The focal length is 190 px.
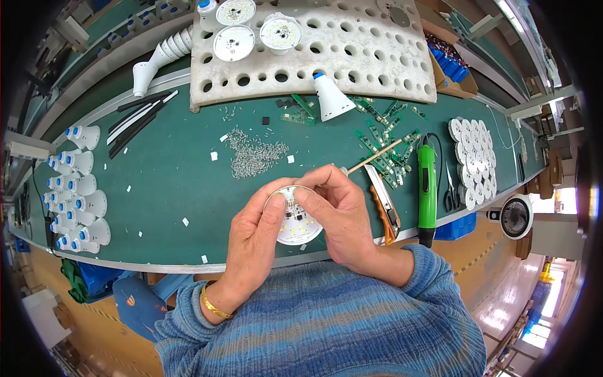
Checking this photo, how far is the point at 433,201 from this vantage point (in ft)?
1.12

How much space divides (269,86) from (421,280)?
0.41m

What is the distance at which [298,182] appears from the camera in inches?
8.18

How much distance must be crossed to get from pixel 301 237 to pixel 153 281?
150.2 cm

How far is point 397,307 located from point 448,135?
0.48 m

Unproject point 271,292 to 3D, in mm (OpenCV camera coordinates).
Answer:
(-33, 131, 217)

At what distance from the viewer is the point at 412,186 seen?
1.228ft

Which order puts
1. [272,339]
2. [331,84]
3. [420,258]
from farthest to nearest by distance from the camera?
[331,84]
[420,258]
[272,339]

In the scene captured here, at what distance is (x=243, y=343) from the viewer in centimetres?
14.4

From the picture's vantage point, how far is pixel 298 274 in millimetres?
275

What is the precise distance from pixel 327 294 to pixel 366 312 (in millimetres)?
56

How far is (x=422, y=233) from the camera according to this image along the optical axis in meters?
0.35

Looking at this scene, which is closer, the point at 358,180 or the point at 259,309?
the point at 259,309

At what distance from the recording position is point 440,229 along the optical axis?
0.80 m

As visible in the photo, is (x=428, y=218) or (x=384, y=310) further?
(x=428, y=218)

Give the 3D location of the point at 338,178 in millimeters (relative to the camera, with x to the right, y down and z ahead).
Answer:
(44, -10, 208)

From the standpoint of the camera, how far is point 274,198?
198 millimetres

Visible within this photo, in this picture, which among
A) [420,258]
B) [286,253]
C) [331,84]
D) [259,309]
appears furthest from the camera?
[286,253]

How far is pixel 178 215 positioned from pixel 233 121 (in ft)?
0.67

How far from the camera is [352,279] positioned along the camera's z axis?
8.74 inches

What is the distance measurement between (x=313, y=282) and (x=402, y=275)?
129 millimetres

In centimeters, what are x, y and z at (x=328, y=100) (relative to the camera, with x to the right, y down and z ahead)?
(5.2, -14.9, 29.9)

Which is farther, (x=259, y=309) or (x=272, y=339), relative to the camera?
(x=259, y=309)
